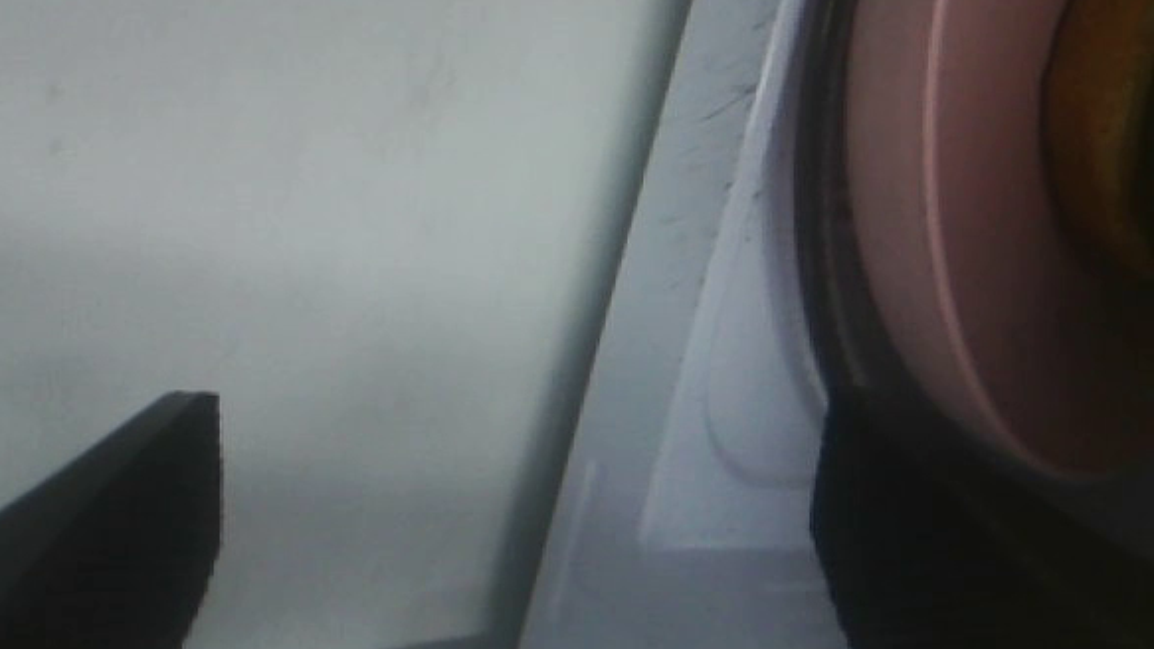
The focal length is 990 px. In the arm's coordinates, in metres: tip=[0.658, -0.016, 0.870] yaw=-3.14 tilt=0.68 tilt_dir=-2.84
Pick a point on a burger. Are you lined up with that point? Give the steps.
Burger: pixel (1119, 105)
Where the gripper would land if lowered vertically: (236, 304)
Error right in the image ~ 0.204 m
Error up in the image ~ 0.034 m
Image right, in the arm's axes = (cos(yaw), sin(yaw)) = (cos(-3.14), sin(-3.14)) = (-1.000, -0.002)
Image up, in the arm's axes = (-sin(yaw), cos(yaw)) = (0.002, -1.000)
Move = error right * image right + error up * image up = 0.204 * (-1.000, -0.002) + 0.034 * (0.002, -1.000) = (-0.204, -0.034) m
Target = tip + move = (0.658, -0.016) + (-0.204, -0.034) = (0.454, -0.050) m
Distance to move = sqrt((-0.204)**2 + (-0.034)**2) = 0.207 m
Lined up (within 0.02 m)? 0.207 >= 0.02, so no
